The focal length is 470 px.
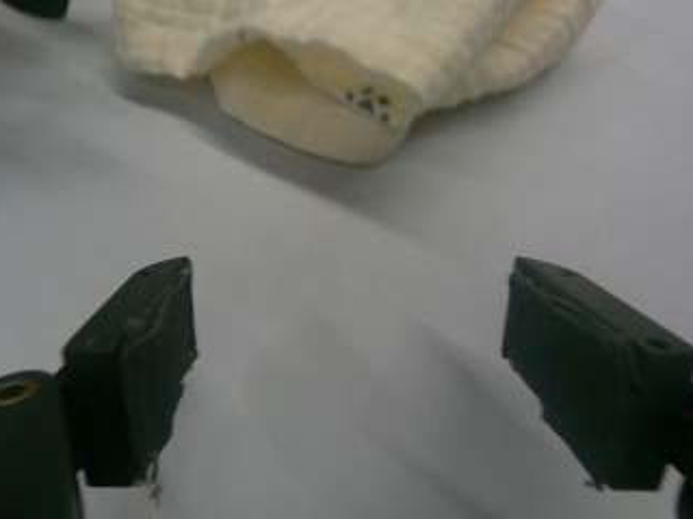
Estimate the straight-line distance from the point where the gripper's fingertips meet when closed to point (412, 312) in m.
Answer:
0.025

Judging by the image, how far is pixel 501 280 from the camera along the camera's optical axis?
13.5 cm

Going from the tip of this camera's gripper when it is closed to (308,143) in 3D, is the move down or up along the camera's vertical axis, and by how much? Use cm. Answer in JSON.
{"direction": "up", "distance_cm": 4.9}

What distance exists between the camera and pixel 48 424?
0.178 ft

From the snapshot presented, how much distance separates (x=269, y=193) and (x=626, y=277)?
0.108 metres

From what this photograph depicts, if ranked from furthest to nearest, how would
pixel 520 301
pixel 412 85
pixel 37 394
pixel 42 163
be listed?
1. pixel 42 163
2. pixel 412 85
3. pixel 520 301
4. pixel 37 394

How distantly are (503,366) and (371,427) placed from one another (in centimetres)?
3.7

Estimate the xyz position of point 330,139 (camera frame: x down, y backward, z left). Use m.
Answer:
(-0.041, -0.160, 0.006)

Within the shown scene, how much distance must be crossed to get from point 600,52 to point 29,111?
232 mm

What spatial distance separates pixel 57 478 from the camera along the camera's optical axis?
47mm

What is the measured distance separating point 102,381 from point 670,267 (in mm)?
146

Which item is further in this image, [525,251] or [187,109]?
[187,109]

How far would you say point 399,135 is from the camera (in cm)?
15.9

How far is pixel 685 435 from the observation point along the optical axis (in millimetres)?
67

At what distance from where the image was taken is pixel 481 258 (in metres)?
0.139

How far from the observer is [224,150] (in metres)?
0.166

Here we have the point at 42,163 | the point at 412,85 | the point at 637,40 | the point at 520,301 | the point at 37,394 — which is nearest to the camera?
the point at 37,394

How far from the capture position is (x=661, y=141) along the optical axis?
0.546 ft

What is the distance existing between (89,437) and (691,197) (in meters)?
0.173

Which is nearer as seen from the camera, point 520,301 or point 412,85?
point 520,301

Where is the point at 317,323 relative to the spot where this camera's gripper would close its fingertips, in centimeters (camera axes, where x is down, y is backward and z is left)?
(0.9, -1.5, 0.8)

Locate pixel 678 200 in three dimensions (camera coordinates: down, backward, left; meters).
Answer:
(-0.018, -0.152, -0.101)

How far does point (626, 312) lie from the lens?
7.6 cm

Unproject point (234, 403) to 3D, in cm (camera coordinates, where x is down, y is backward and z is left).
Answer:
(3.6, -11.5, 2.8)

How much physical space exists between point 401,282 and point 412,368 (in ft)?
0.084

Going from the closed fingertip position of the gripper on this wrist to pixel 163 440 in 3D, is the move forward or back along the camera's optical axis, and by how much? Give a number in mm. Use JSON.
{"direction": "back", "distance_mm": 38}

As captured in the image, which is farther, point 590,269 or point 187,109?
point 187,109
